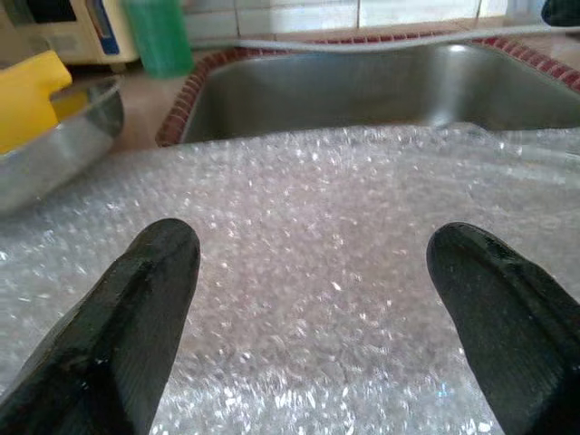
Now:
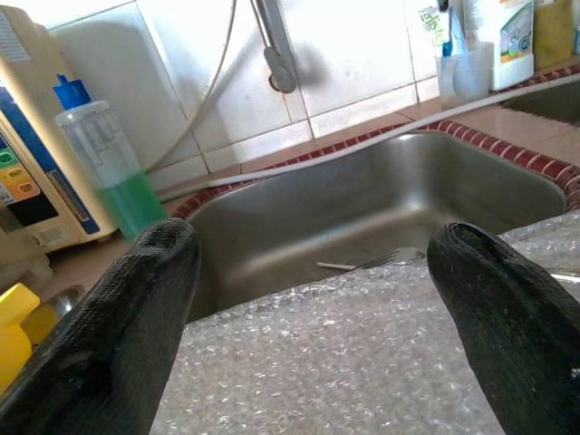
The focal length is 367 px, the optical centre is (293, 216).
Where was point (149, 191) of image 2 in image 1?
[182, 24]
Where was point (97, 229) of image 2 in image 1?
[117, 52]
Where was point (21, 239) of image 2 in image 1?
[29, 38]
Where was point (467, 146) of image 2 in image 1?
[522, 66]
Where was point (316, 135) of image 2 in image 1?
[362, 24]
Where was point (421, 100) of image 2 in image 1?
[481, 15]
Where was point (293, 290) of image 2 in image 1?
[341, 133]
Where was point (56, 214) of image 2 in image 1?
[74, 19]
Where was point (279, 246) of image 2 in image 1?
[294, 131]
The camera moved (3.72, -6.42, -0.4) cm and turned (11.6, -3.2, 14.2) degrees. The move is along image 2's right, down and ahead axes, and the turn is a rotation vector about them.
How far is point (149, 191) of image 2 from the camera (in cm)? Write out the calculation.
Same point in image 1: (182, 24)
Lens distortion: small
Without the rotation = (182, 24) rotated by (-11.6, 3.2, -14.2) degrees = (180, 139)
Shift in y = 139 - 191 = -52 px
Pixels from centre = 139 - 216 = -77 px
Depth = (focal length * move down - pixels from centre * move ahead) / shift = (367 * (-6.42) - (-77) * (-0.4)) / (-52) = (-2356.14 - 30.8) / (-52) = -2386.94 / (-52) = 45.9 cm
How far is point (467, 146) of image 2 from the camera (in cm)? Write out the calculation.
Same point in image 1: (522, 66)
Lens distortion: small
Without the rotation = (522, 66) rotated by (-11.6, 3.2, -14.2) degrees = (499, 92)
Shift in y = 92 - 146 = -54 px
Pixels from centre = 92 - 216 = -124 px
Depth = (focal length * move down - pixels from centre * move ahead) / shift = (367 * (-6.42) - (-124) * (-0.4)) / (-54) = (-2356.14 - 49.6) / (-54) = -2405.74 / (-54) = 44.6 cm
